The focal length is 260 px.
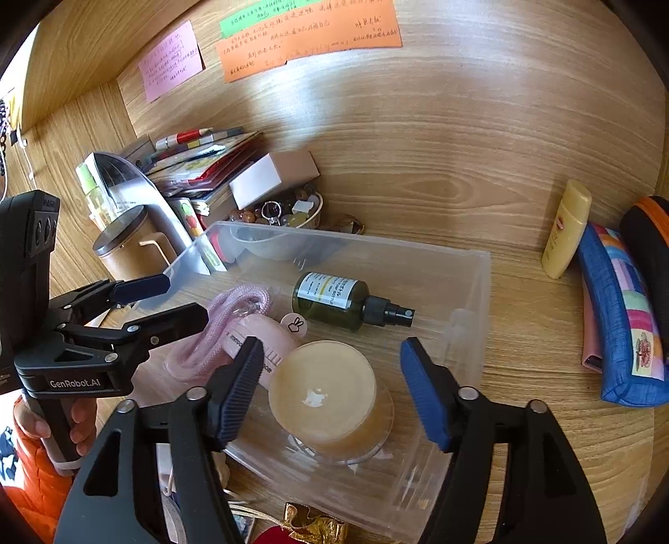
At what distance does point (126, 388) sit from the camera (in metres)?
0.082

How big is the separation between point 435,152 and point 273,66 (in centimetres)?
19.5

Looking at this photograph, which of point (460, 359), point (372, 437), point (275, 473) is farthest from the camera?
point (460, 359)

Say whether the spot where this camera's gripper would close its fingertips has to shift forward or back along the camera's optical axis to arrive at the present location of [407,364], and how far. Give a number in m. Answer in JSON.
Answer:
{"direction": "back", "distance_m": 0.026}

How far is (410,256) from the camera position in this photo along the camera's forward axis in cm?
17.1

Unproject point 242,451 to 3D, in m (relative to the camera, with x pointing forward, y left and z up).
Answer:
(0.153, 0.065, -0.130)

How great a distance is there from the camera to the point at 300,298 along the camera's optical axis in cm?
19.9

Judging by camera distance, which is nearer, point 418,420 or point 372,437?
point 372,437

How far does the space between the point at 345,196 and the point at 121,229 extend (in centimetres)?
27.2

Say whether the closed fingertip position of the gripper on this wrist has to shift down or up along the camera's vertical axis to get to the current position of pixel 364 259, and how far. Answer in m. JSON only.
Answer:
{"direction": "up", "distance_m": 0.050}

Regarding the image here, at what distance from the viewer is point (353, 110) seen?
0.220 meters

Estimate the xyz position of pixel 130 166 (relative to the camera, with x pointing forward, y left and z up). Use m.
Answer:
(0.185, 0.201, 0.112)

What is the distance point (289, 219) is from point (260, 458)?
0.217 meters

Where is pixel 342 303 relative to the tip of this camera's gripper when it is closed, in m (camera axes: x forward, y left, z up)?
(0.054, -0.008, 0.018)

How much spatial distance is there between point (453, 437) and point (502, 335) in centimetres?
16.1

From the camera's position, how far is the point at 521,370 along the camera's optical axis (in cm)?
15.3

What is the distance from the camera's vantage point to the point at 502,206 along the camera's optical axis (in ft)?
0.735

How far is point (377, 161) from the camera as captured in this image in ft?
0.825

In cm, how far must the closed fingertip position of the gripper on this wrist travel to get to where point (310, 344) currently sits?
1.2

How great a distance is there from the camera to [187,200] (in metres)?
0.236

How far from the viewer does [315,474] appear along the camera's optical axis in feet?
0.448

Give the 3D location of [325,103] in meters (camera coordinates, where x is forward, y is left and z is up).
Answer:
(0.224, 0.005, 0.180)

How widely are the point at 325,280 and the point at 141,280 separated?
15.5cm

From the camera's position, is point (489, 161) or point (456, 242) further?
point (456, 242)

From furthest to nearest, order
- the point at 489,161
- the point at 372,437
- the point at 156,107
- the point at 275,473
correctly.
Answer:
the point at 156,107 → the point at 489,161 → the point at 275,473 → the point at 372,437

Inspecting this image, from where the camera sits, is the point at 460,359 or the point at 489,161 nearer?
the point at 460,359
